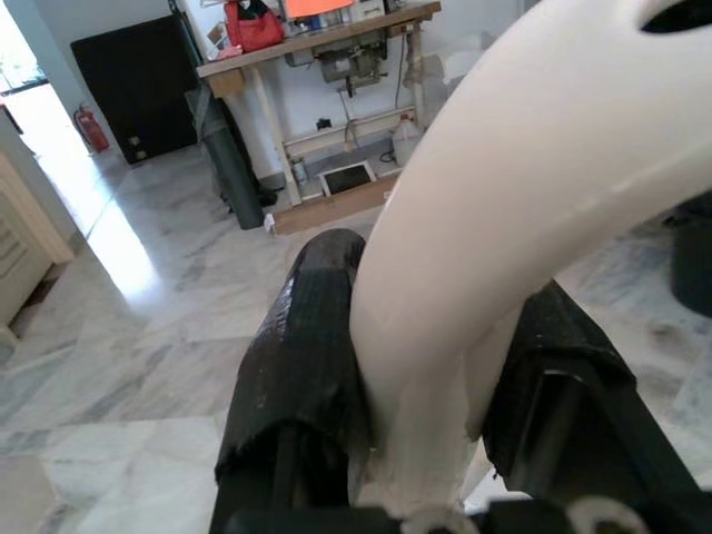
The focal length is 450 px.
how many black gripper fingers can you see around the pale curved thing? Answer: two fingers
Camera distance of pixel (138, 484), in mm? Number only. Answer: 1011
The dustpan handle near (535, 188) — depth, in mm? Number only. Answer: 62
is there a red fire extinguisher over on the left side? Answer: yes, there is
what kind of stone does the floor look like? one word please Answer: marble
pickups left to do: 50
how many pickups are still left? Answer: there are 50 pickups left to do.
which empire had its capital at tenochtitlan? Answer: the aztec empire
